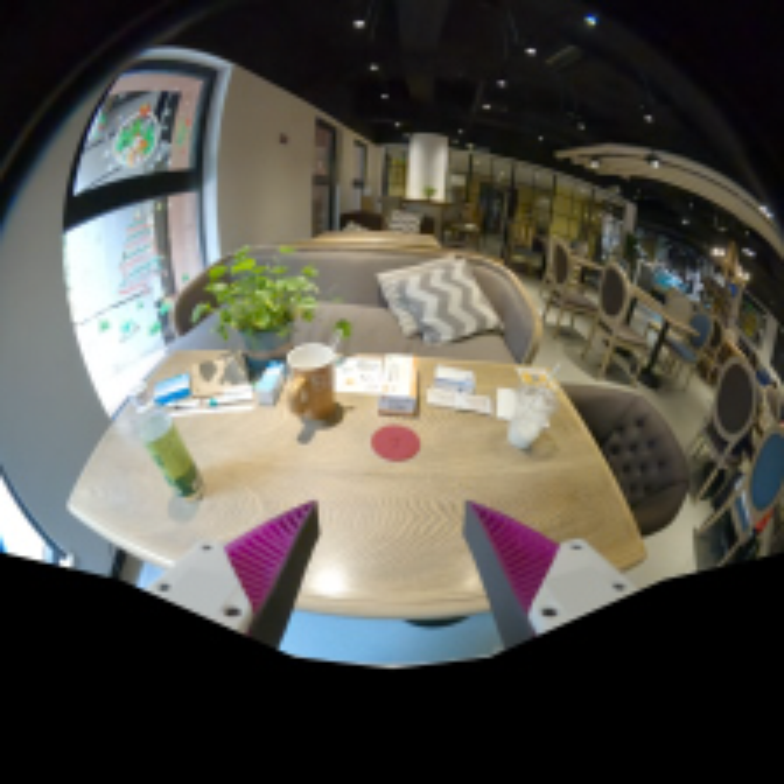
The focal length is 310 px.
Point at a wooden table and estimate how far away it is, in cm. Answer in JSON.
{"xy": [351, 526], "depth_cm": 41.6}
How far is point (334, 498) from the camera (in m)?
0.45
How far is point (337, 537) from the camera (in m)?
0.40
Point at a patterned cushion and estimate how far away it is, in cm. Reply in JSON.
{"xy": [439, 299], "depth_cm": 137.4}
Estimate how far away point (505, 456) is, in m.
0.55
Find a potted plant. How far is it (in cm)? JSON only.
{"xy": [260, 302], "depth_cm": 60.1}
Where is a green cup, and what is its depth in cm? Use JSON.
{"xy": [173, 460], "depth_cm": 35.5}
